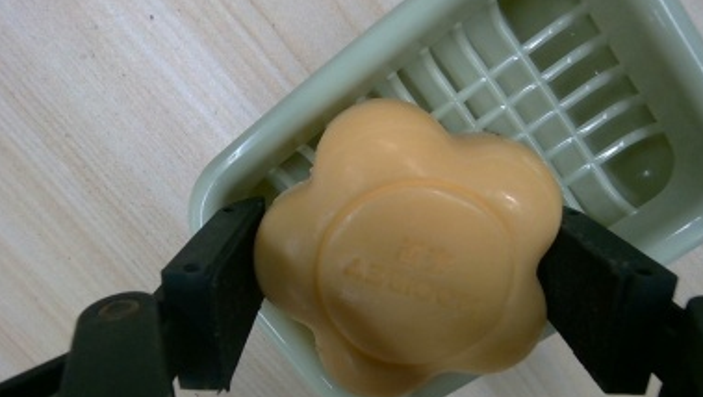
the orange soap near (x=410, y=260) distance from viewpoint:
3 in
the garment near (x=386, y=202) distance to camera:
not found
